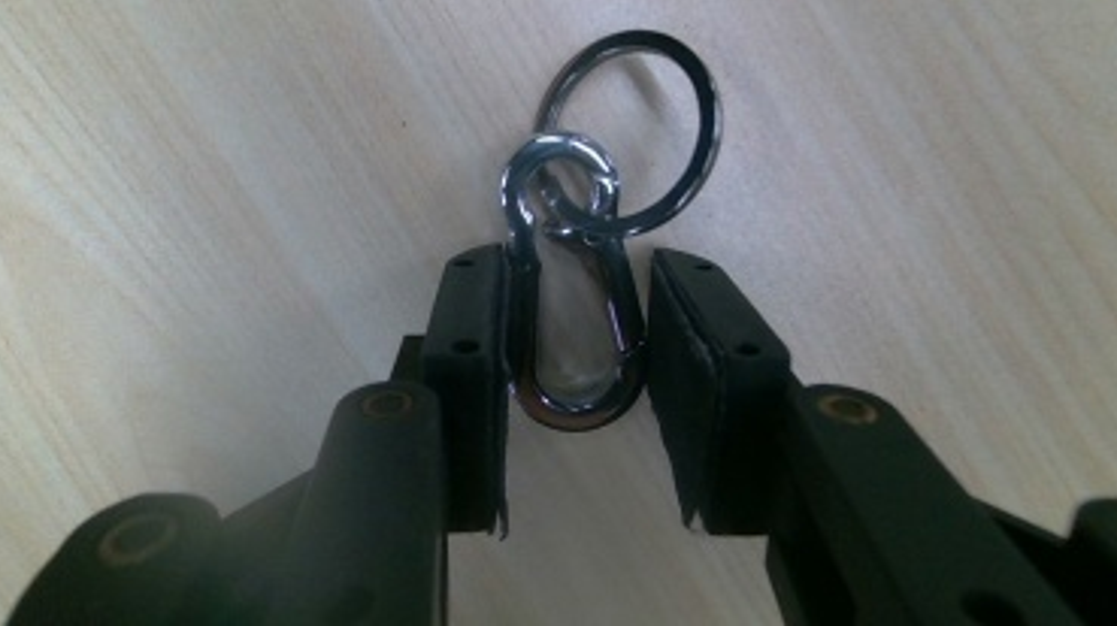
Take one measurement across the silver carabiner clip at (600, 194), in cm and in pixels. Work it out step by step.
Physical size ≈ 6.1 cm
Opposite edges: (530, 413), (653, 30)
Apparent size = √((653 − 530)² + (413 − 30)²) = 402 px
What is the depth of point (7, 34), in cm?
10.4
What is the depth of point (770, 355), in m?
0.070
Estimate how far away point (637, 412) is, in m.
0.110
